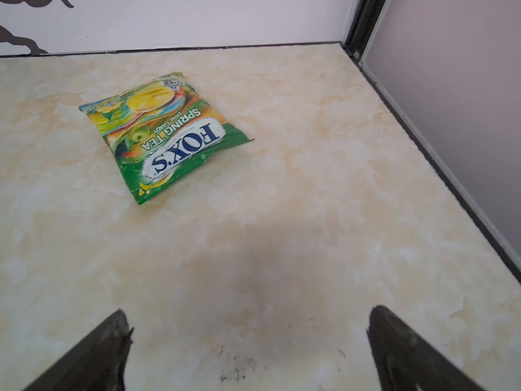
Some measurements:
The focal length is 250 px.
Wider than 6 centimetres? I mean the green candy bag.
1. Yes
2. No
1

